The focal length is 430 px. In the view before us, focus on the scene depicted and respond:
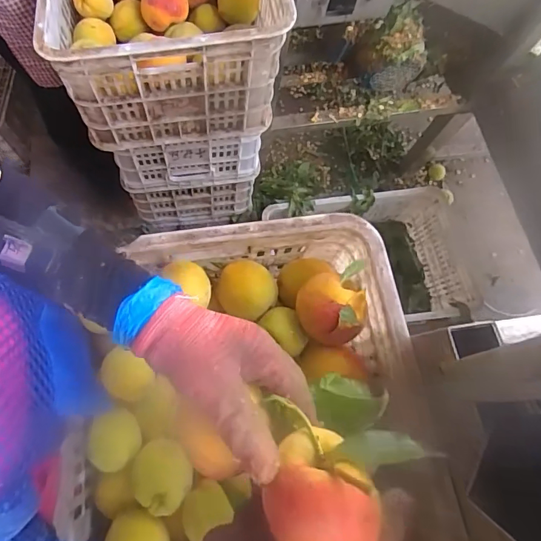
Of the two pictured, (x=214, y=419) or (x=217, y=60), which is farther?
(x=217, y=60)

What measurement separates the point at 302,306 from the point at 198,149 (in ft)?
1.71

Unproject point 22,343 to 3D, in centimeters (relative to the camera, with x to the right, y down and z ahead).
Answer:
(-15.6, 4.4, 26.3)

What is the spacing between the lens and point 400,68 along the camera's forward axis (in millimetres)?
1043

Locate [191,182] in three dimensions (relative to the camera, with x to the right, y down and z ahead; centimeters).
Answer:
(-19.7, -22.0, 103.2)

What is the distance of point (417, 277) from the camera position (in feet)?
4.88

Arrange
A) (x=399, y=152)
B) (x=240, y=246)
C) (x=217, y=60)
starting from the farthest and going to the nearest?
(x=399, y=152) > (x=217, y=60) > (x=240, y=246)

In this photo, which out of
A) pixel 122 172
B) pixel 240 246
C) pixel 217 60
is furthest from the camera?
pixel 122 172

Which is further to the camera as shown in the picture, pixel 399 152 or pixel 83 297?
pixel 399 152

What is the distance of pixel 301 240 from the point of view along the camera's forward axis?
49.0cm

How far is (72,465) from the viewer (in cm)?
44.4

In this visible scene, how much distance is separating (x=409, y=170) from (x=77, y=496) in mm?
1405

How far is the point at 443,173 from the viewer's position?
1641mm

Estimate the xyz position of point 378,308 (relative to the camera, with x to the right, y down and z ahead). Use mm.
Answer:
(103, 32, 478)

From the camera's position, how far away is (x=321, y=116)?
44.24 inches

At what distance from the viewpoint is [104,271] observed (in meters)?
0.31

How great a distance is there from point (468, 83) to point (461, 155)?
0.47 meters

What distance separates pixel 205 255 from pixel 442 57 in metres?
0.99

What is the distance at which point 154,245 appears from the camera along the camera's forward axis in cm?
44.8

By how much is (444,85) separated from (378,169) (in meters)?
0.39

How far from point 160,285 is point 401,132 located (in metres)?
1.53

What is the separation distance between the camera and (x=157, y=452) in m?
0.48

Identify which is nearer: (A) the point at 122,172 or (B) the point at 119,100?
(B) the point at 119,100
